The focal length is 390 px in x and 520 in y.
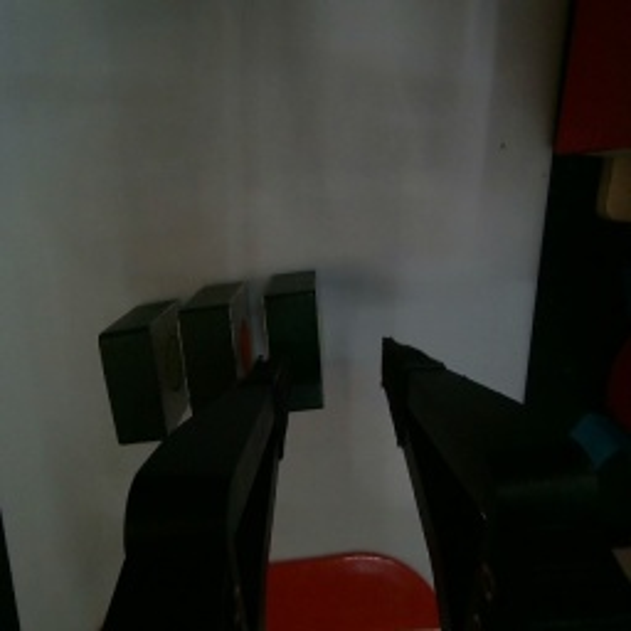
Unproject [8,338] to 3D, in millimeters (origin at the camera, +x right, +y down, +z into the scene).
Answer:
(-155, 8, 191)

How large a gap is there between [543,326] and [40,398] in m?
0.254

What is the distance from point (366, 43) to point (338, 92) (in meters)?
0.019

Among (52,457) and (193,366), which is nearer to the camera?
(193,366)

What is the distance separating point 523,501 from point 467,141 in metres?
0.139

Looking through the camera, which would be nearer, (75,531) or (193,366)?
(193,366)

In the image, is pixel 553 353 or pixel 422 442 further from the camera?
pixel 553 353

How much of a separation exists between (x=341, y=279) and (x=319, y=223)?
2.3cm

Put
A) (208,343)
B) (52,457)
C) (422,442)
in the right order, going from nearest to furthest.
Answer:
(422,442) → (208,343) → (52,457)

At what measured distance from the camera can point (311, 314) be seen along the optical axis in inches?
5.94

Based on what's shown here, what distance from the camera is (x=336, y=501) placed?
0.680ft

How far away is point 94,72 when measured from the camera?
0.554 feet

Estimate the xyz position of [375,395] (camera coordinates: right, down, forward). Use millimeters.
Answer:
(30, 30, 197)

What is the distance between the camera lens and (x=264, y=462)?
0.375 ft

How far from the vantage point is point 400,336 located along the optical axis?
193 millimetres

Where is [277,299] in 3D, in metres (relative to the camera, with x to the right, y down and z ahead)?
(-0.016, -0.005, 0.150)

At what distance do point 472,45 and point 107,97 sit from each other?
0.162 meters

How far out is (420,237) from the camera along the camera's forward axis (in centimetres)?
18.5

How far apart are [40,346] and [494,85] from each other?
235mm

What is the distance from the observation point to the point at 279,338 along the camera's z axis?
0.152 m

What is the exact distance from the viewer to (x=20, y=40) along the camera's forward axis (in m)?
0.165

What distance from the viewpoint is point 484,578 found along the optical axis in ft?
0.256

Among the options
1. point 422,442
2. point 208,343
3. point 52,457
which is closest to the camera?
point 422,442
